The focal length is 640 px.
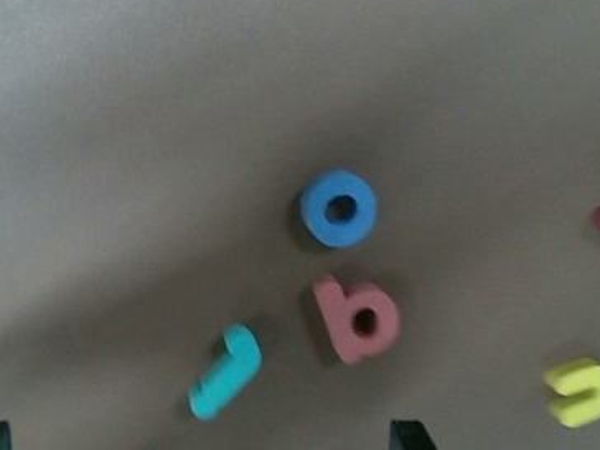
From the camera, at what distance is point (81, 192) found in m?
0.20

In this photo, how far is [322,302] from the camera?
0.22 metres

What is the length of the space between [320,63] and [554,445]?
18.4 centimetres

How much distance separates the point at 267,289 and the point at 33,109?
0.321 ft

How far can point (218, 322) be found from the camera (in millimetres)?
222

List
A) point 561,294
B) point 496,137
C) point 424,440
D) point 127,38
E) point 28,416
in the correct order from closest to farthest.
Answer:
point 424,440 → point 127,38 → point 28,416 → point 496,137 → point 561,294

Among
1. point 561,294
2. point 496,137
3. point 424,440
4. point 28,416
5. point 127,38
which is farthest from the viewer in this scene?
point 561,294

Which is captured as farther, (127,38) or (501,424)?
(501,424)

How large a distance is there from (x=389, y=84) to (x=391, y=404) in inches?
4.70

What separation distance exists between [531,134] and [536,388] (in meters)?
0.10

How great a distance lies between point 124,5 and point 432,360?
0.551 feet

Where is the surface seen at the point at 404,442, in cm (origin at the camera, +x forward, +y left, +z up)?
(14.1, -2.2, -4.6)

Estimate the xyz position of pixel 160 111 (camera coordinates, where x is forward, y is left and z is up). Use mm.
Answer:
(200, 45, 36)

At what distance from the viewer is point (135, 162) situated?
0.661 feet

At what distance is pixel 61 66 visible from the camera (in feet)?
0.62

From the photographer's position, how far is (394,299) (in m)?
0.24

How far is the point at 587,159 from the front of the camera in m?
0.25

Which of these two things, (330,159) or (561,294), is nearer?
(330,159)

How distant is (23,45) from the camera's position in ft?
0.60

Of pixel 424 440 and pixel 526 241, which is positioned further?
pixel 526 241

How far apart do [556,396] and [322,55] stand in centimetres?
16.7

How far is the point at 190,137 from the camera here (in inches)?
8.04

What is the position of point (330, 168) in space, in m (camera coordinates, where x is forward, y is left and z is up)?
(0.220, -0.010, 0.019)
